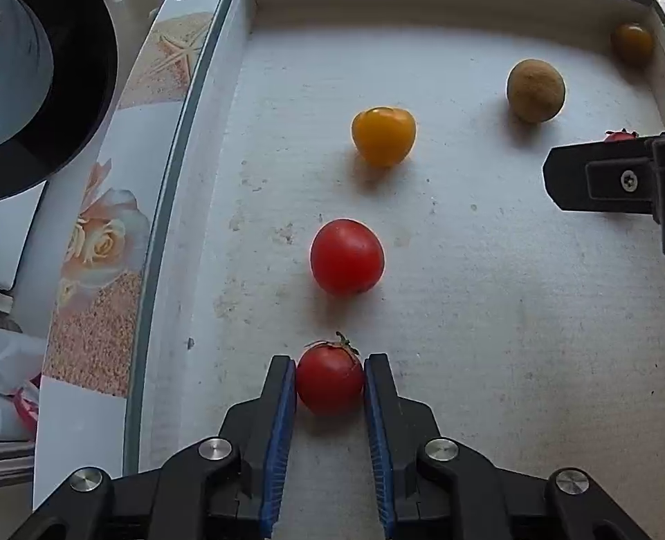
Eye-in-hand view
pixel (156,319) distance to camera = 11.5 centimeters
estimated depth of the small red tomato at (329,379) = 11.5 centimeters
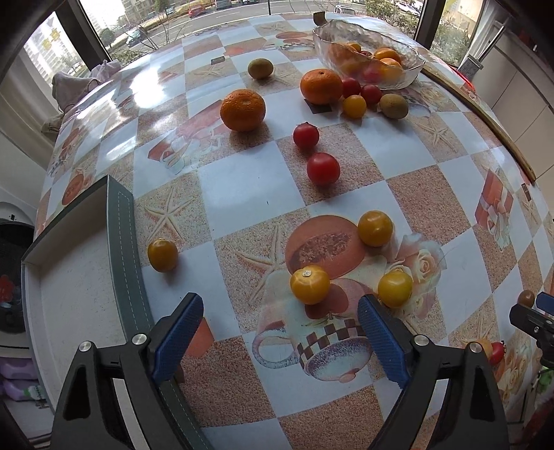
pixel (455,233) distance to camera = 12.6 centimeters
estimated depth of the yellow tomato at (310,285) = 10.8 centimeters
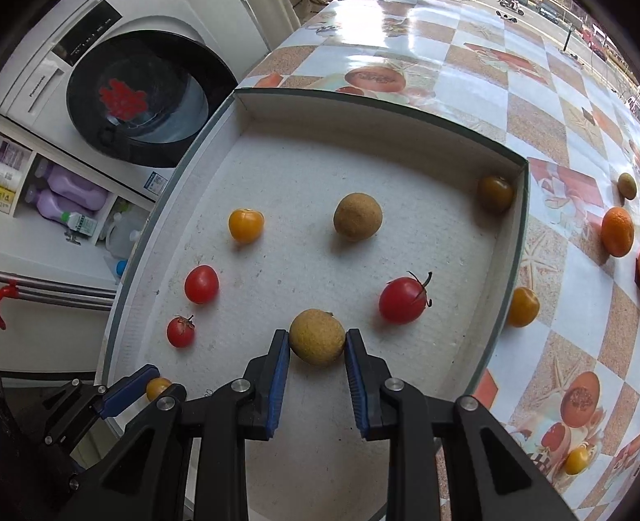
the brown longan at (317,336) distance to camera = 10.7 centimeters
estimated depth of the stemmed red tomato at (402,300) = 10.8 centimeters
